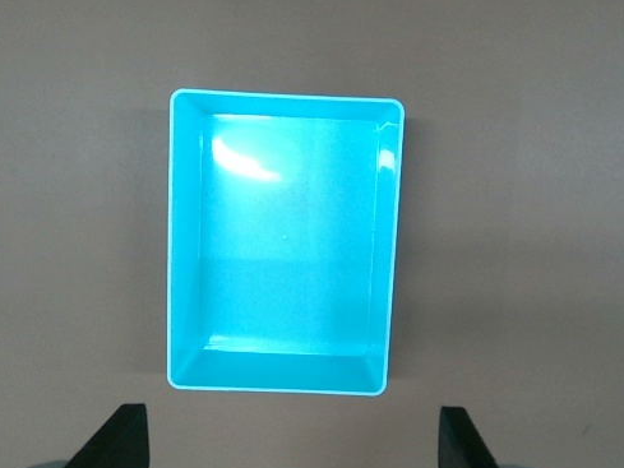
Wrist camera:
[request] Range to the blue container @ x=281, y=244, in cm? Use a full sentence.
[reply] Measured from the camera, the blue container @ x=281, y=244 is 62.9cm away.
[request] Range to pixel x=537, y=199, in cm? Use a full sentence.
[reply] Measured from the camera, pixel x=537, y=199 is 62.4cm away.
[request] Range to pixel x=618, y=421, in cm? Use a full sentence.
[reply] Measured from the camera, pixel x=618, y=421 is 65.3cm away.
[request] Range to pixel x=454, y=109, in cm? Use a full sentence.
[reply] Measured from the camera, pixel x=454, y=109 is 61.4cm away.
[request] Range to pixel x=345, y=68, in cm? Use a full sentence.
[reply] Measured from the camera, pixel x=345, y=68 is 60.9cm away.
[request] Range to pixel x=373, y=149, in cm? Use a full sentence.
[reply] Measured from the camera, pixel x=373, y=149 is 61.9cm away.
